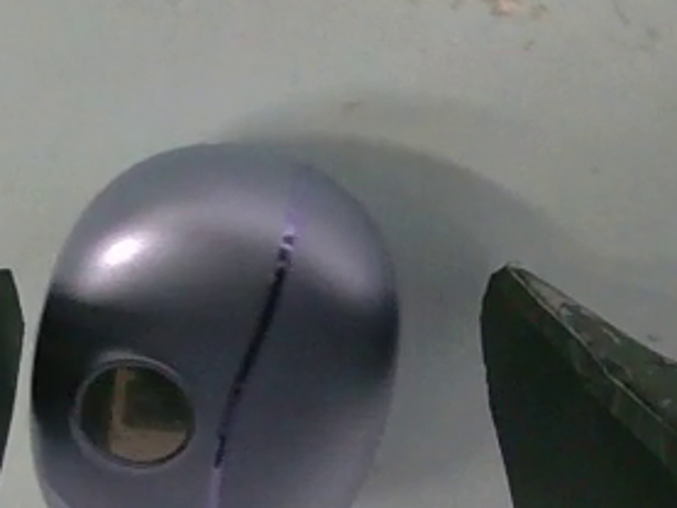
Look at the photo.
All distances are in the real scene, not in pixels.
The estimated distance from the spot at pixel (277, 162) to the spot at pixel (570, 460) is 48 millimeters.
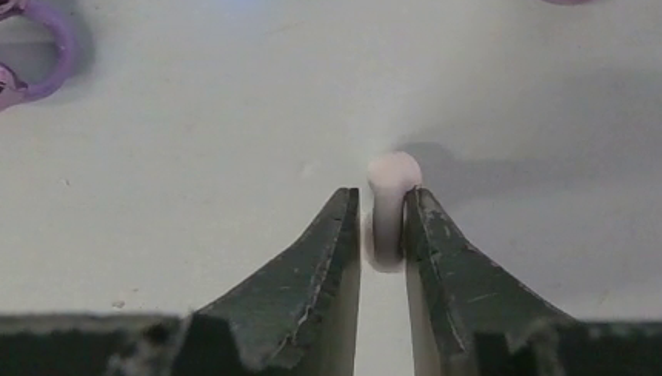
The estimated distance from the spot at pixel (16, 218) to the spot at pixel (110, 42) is 43 millimeters.
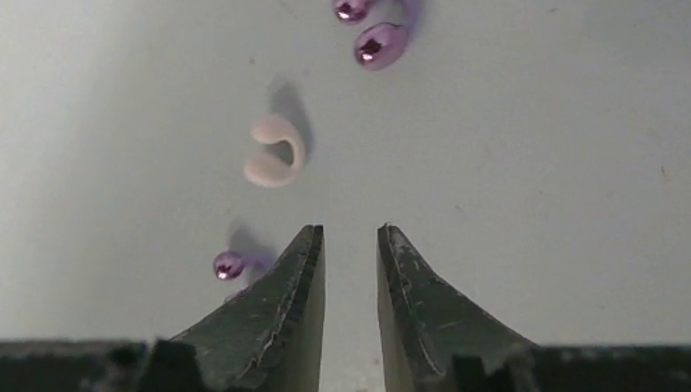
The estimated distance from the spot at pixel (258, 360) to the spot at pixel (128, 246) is 246 millimeters.
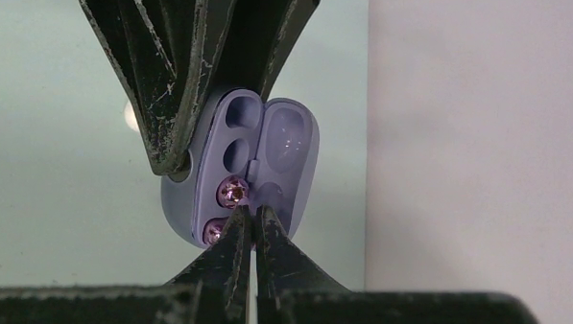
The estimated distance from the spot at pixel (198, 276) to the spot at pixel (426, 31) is 694 millimeters.
